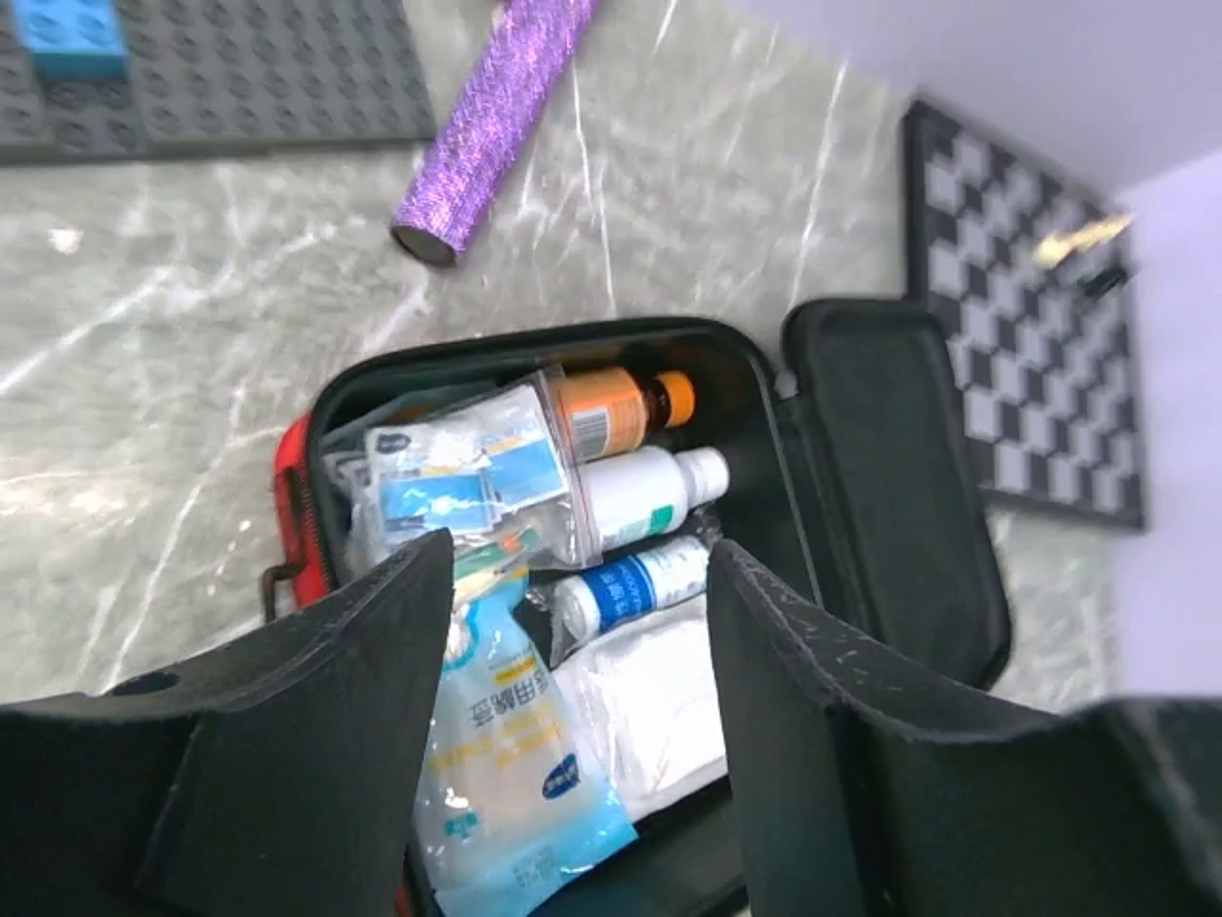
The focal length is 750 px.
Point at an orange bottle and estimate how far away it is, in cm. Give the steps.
Location: (617, 405)
Edge pixels: (621, 369), (639, 443)
Apparent span = sqrt((639 - 621)^2 + (443 - 369)^2) = 76 px
Physical span: about 3.8 cm
Distance = focal length * physical span / apparent span = 750 * 3.8 / 76 = 37.5 cm
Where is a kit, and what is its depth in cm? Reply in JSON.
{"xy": [850, 497], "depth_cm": 36.5}
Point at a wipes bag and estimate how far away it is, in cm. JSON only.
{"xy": [520, 816], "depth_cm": 33.7}
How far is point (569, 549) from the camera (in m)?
0.35
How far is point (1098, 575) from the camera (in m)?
0.65
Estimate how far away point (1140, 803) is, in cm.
3.4
